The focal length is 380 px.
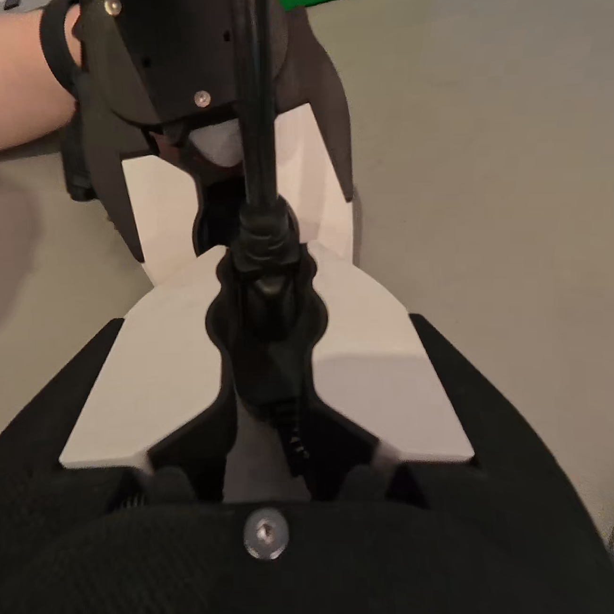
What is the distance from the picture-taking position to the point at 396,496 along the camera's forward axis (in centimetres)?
7.1

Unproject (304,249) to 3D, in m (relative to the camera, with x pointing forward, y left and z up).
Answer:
(0.122, 0.001, 0.019)

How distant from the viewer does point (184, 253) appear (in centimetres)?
14.6

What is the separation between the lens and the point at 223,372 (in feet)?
0.26

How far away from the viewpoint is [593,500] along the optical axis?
0.14 meters

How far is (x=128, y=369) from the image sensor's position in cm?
7.8

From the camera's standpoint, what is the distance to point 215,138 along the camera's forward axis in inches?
5.80

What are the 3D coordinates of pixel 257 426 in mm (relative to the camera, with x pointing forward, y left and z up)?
(162, 22, -48)

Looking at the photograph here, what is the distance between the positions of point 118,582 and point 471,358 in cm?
14.8

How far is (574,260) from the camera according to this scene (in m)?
0.18

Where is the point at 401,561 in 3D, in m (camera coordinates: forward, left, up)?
(0.053, -0.011, -0.031)

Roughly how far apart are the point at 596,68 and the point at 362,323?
0.26 meters

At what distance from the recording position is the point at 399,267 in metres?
0.19

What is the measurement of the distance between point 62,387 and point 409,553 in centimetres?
6.7

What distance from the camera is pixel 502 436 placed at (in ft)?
0.24
